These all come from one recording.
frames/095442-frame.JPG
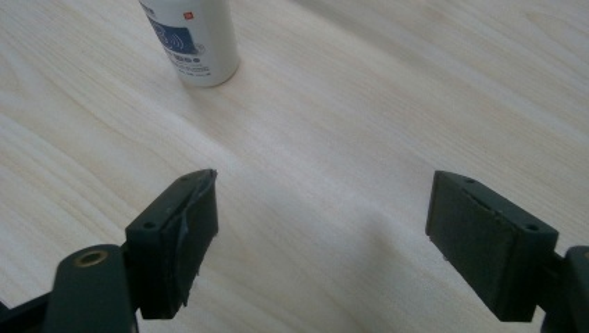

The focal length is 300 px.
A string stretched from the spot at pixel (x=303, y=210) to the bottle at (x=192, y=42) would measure 0.08 meters.
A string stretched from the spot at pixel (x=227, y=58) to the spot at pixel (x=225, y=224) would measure 0.07 meters.
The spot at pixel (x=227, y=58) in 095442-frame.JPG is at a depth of 0.13 meters.
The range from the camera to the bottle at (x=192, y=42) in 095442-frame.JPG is 0.11 meters.
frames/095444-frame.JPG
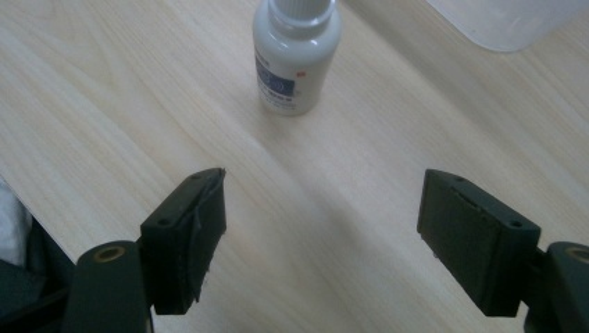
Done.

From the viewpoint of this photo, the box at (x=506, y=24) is 0.17 meters away.
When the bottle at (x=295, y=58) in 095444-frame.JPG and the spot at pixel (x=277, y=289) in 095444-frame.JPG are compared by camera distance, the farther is the spot at pixel (x=277, y=289) in 095444-frame.JPG.
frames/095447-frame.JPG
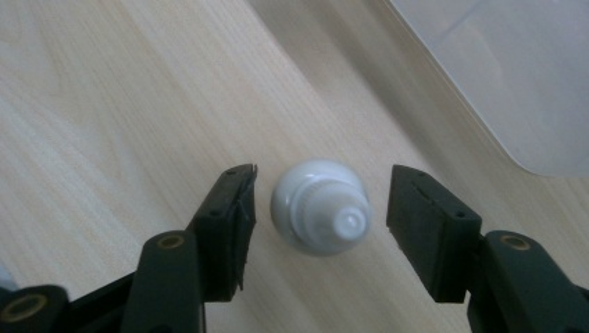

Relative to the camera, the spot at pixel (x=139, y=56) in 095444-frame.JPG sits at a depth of 0.15 meters.
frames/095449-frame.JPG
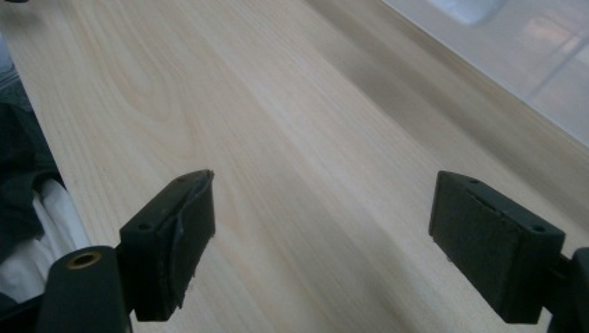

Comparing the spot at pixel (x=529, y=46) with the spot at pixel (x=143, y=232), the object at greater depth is the spot at pixel (x=529, y=46).
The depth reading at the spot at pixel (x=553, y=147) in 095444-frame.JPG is 0.16 meters.
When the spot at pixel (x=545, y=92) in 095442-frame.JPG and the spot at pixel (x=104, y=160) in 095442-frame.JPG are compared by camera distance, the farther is the spot at pixel (x=545, y=92) in 095442-frame.JPG.
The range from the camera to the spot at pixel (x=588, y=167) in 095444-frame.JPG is 0.16 meters.
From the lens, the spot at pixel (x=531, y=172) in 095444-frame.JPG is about 0.15 meters away.
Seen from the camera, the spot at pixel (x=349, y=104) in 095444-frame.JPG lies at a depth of 0.15 meters.
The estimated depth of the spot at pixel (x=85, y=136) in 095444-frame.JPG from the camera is 0.14 meters.
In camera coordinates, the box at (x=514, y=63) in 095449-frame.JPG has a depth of 0.16 meters.
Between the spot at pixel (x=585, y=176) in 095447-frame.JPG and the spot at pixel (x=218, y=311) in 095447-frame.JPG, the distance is 0.19 meters.
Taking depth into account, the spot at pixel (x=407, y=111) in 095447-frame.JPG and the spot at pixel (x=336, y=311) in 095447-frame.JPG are 0.10 meters apart.
